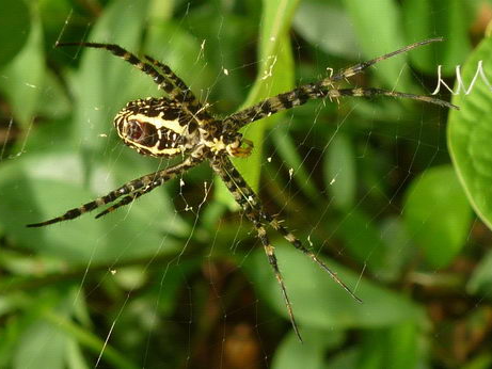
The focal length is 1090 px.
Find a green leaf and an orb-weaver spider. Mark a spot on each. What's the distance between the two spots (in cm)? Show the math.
Green leaf: pixel (68, 192), depth ≈ 18.4 cm
Orb-weaver spider: pixel (217, 141), depth ≈ 18.0 cm
Gap in the image plane ≈ 2.7 cm
Depth gap = 18.4 - 18.0 = 0.4 cm
Total distance = sqrt(gap in the image plane^2 + depth gap^2) = sqrt(2.7^2 + 0.4^2) = 2.7 cm
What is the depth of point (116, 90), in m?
0.18
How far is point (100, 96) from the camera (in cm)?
17.9
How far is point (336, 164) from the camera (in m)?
0.20
